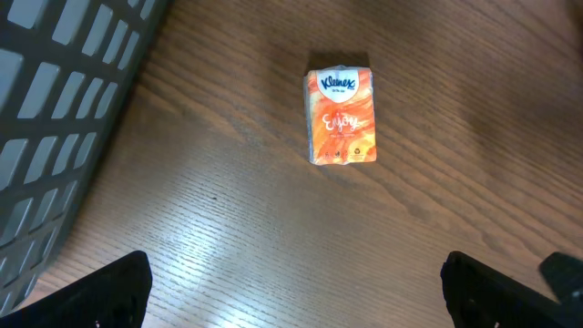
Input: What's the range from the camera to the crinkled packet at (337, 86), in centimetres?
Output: 23.1 centimetres
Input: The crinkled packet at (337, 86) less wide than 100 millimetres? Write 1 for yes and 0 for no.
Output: 1
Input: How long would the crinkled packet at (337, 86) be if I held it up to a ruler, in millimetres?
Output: 76 millimetres
